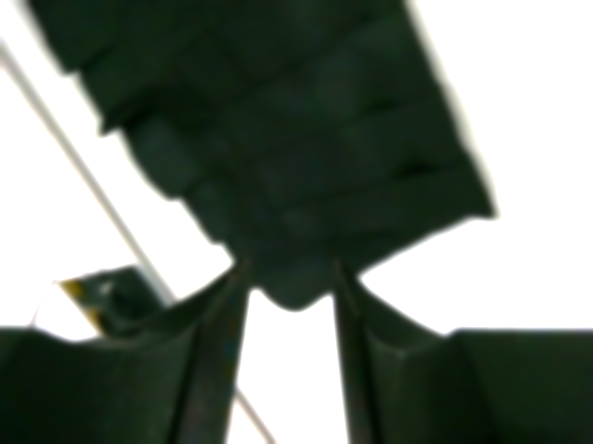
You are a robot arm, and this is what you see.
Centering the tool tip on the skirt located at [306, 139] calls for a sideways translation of 0.6 cm right.
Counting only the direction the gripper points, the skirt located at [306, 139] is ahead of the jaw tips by 11.7 cm.
